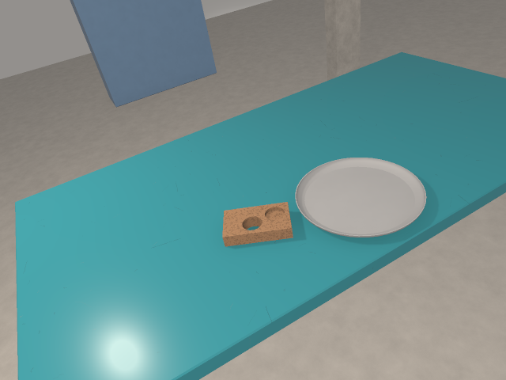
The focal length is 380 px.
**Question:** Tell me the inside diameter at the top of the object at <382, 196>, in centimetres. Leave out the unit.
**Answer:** 20.9

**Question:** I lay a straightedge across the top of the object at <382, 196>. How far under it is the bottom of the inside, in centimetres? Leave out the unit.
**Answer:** 1.1

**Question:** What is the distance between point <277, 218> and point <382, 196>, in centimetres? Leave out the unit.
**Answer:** 18.3

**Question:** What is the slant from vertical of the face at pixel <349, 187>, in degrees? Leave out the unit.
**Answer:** 90

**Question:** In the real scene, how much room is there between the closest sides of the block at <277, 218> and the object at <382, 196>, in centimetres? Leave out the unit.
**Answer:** 1.4

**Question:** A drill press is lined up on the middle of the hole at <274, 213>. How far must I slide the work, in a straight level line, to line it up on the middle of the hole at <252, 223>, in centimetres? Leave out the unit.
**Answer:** 4.1

